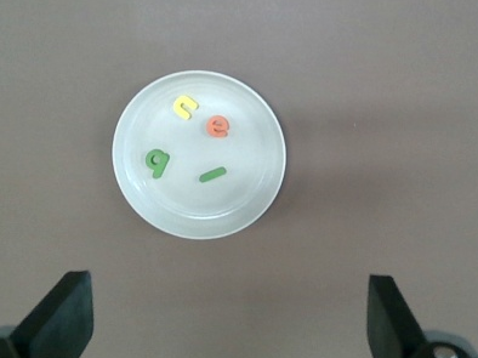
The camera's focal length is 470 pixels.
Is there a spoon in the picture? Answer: No, there isn't.
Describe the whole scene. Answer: A round, pale plate sits on a plain greyish-brown surface, with four small colourful pieces on it. One is yellow, one is orange and two are green, and most of them look like letters or numbers. Two dark gripper fingers show at the bottom corners of the view.
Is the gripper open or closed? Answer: It is open.
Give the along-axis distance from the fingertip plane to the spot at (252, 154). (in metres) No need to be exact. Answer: 0.39 m
